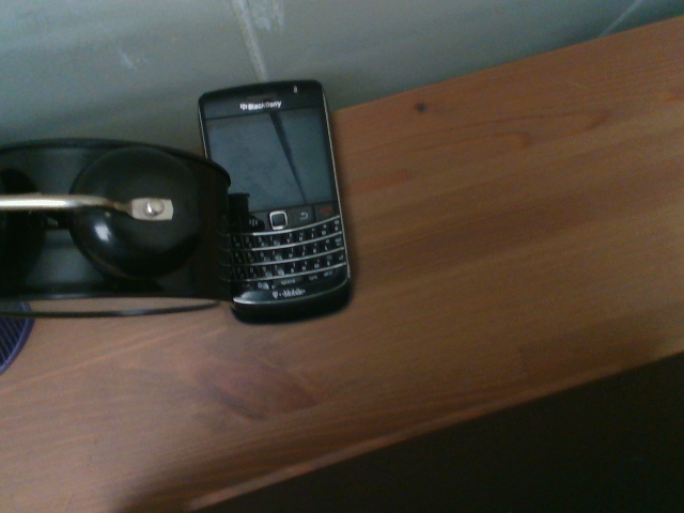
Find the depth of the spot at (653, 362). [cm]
Looks like 32.1 centimeters.
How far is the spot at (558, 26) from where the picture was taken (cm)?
About 38.3 centimeters from the camera.
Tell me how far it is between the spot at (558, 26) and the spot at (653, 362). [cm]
I get 20.0 centimeters.
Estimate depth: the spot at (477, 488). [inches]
Maybe 12.4 inches.
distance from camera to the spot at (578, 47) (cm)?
Looks like 32.5 centimeters.
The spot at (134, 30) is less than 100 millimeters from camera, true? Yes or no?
No.
